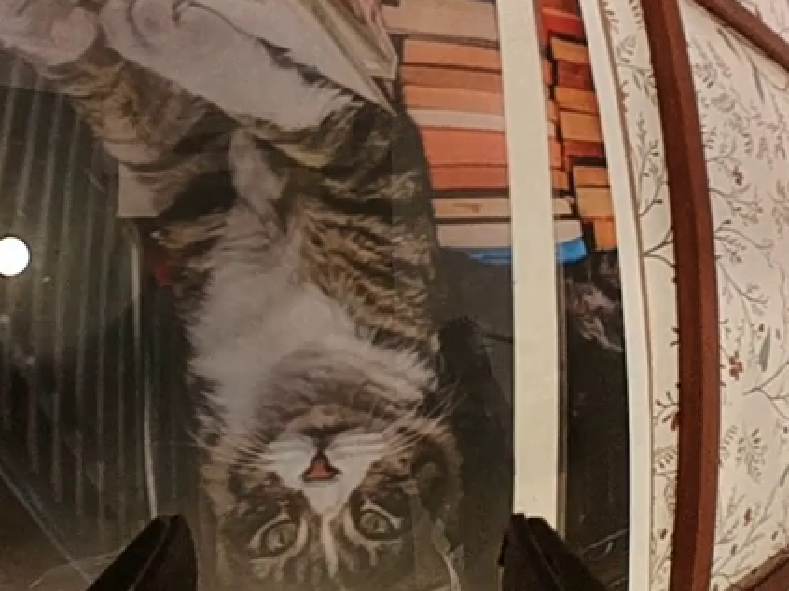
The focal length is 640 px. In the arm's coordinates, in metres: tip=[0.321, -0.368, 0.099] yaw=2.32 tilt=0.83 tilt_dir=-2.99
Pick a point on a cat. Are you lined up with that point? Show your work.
Cat: pixel (288, 185)
Where the gripper would land, going straight down: (185, 466)
Gap right in the picture ≈ 0.032 m
Gap up in the picture ≈ 0.087 m
Picture right, in the arm's axes = (cos(yaw), sin(yaw)) = (cos(2.32), sin(2.32)) = (-0.681, 0.732)
Picture up, in the arm's axes = (-sin(yaw), cos(yaw)) = (-0.732, -0.681)
Move = gap right × picture right + gap up × picture up = 0.032 × (-0.681, 0.732) + 0.087 × (-0.732, -0.681) = (-0.085, -0.036) m
Target = tip + move = (0.321, -0.368) + (-0.085, -0.036) = (0.236, -0.404) m
Distance to move = √((-0.085)² + (-0.036)²) = 0.092 m
Lined up (within 0.02 m)? 0.092 ≥ 0.02, so no
